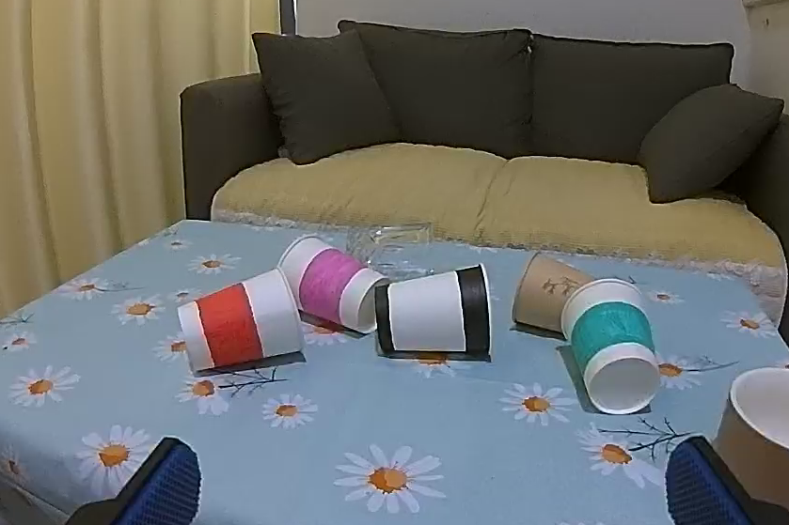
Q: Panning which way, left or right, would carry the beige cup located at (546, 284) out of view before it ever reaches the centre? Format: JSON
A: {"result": "left"}
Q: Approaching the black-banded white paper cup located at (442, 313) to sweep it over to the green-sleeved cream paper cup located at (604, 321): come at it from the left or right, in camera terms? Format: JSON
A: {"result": "left"}
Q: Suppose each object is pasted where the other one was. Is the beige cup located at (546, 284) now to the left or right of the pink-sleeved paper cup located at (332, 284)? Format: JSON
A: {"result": "left"}
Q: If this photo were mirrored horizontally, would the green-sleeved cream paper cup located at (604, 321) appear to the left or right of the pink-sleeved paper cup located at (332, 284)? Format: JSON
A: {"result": "left"}
